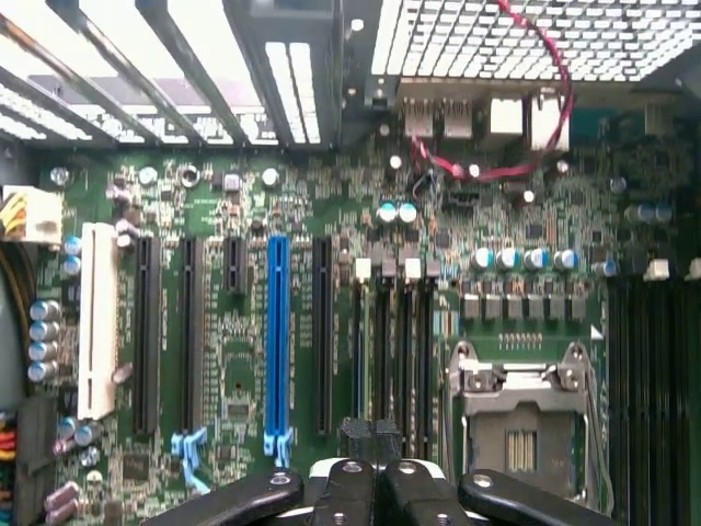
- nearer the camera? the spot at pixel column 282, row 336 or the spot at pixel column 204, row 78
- The spot at pixel column 204, row 78
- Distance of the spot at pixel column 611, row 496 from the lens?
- 20.3 centimeters
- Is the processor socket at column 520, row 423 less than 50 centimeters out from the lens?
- Yes
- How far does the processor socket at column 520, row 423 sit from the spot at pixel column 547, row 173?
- 12.2 centimeters
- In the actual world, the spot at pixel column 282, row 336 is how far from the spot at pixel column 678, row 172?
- 21.4 centimeters
